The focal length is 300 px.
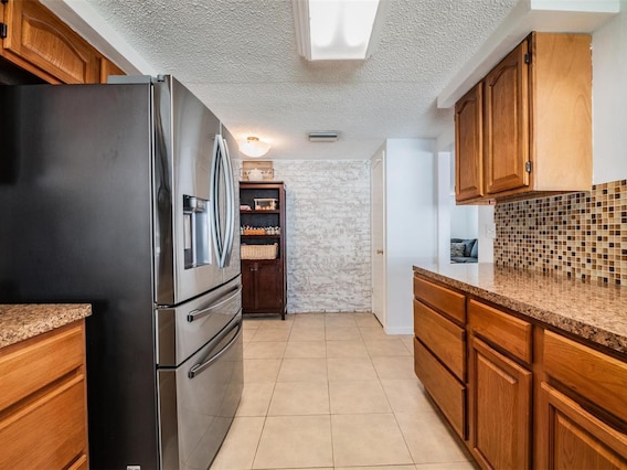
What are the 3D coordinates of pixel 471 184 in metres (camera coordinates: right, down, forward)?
(1.10, -0.35, 2.03)

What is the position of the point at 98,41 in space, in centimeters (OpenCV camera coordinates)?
(-109, -99, 160)

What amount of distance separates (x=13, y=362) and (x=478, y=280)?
5.88 ft

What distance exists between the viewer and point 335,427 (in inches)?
72.6

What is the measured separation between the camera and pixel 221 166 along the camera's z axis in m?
1.67

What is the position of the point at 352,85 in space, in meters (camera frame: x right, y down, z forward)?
(0.29, -1.09, 2.18)

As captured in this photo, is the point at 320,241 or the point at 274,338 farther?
the point at 320,241

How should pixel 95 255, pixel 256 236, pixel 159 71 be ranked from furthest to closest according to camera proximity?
1. pixel 256 236
2. pixel 159 71
3. pixel 95 255

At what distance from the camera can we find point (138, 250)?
1266 millimetres

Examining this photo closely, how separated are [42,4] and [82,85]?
453mm

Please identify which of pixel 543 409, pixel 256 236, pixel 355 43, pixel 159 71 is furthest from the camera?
pixel 256 236

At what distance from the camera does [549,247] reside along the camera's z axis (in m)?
1.69

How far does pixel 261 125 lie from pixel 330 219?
1.83 meters

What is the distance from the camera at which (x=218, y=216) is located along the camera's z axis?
5.31 ft

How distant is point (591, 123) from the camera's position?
4.73ft

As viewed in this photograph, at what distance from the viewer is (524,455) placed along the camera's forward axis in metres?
1.03

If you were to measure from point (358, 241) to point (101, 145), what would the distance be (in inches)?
140

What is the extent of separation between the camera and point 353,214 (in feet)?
14.6

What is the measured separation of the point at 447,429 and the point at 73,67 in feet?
9.22

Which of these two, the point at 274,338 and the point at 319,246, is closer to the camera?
the point at 274,338

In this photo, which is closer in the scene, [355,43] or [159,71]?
[355,43]

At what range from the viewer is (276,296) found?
4123mm

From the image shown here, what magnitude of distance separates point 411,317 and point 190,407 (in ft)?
8.87
